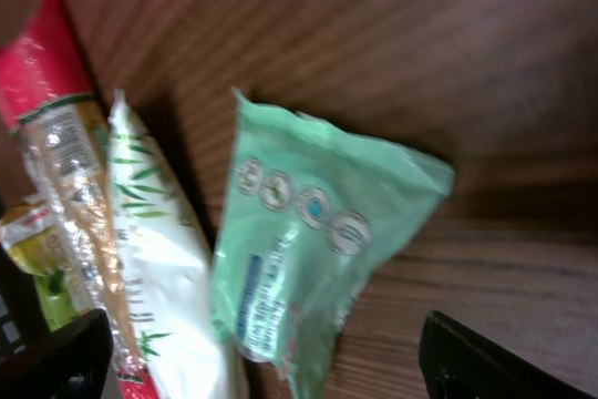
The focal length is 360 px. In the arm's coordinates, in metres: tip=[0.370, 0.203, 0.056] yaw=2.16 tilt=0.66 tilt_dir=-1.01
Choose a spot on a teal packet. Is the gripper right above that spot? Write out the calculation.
Teal packet: pixel (311, 255)
Going straight down, the gripper lands at: (328, 269)
Offset right in the picture ≈ -0.006 m
Offset up in the picture ≈ 0.003 m
Picture right, in the arm's axes = (cos(yaw), sin(yaw)) = (cos(2.16), sin(2.16)) = (-0.556, 0.831)
Picture up, in the arm's axes = (-sin(yaw), cos(yaw)) = (-0.831, -0.556)
Move = offset right · picture right + offset up · picture up = -0.006 · (-0.556, 0.831) + 0.003 · (-0.831, -0.556) = (0.001, -0.007) m
Target = tip + move = (0.370, 0.203) + (0.001, -0.007) = (0.371, 0.196) m
Length of the move = √(0.001² + (-0.007)²) = 0.007 m
Lined up (within 0.02 m)? 0.007 < 0.02, so yes
